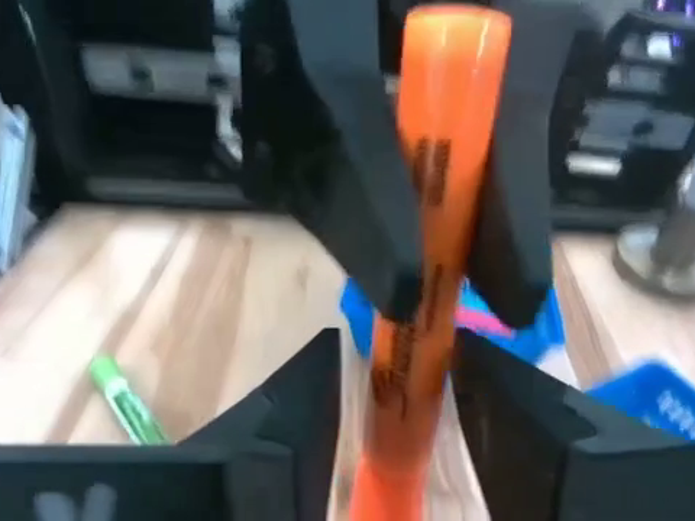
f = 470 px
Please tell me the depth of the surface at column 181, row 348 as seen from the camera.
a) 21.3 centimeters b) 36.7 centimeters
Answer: b
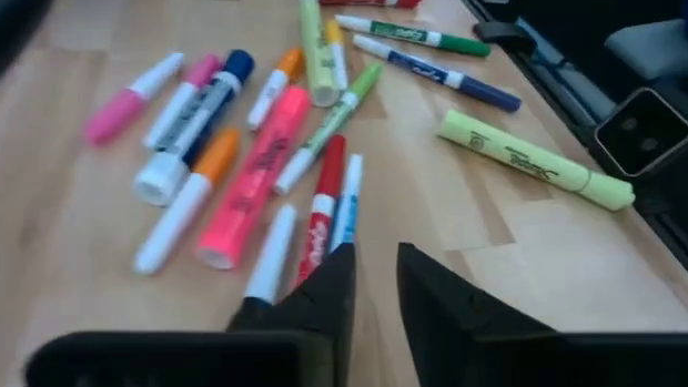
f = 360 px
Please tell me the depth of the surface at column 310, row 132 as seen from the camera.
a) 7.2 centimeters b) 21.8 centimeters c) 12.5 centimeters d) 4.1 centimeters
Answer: b
